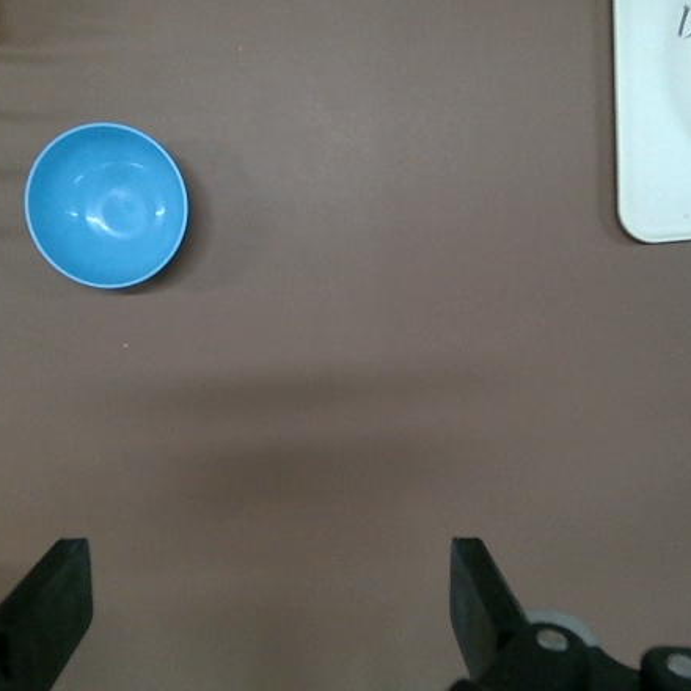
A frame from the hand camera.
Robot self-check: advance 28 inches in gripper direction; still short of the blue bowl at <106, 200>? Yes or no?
No
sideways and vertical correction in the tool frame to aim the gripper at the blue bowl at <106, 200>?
Left by 6.8 inches, up by 5.3 inches
